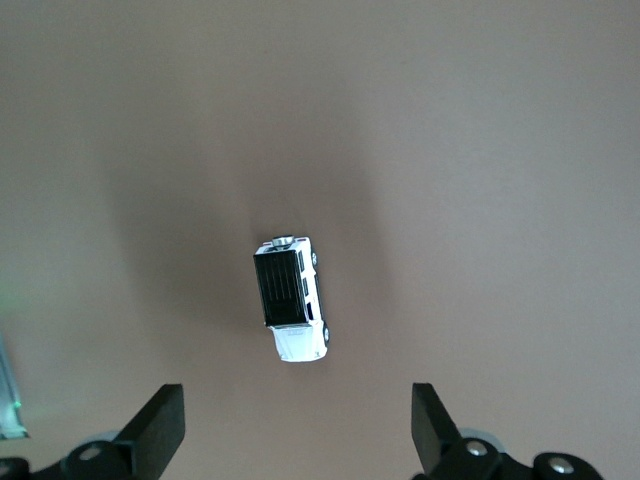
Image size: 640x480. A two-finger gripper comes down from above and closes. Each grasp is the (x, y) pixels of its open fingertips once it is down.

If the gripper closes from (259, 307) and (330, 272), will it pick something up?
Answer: Yes

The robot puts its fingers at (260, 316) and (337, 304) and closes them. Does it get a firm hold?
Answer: Yes

